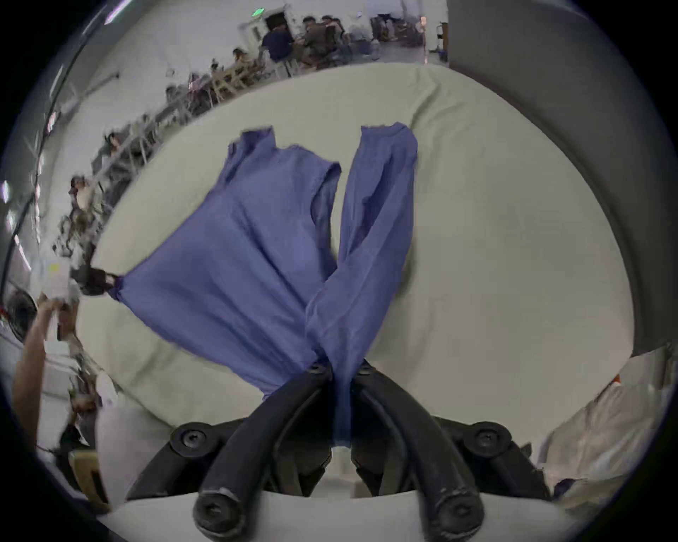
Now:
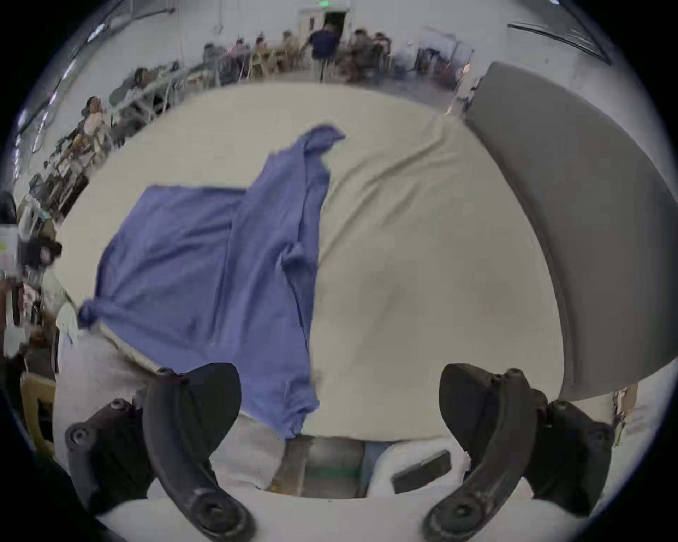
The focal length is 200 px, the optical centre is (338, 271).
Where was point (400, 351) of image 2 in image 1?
[475, 344]
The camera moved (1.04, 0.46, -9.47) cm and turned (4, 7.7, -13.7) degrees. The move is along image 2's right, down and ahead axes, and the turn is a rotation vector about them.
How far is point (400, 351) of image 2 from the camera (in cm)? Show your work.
In image 1: (475, 344)
Lens distortion: too large to triangulate
Estimated depth ≈ 30.0 cm
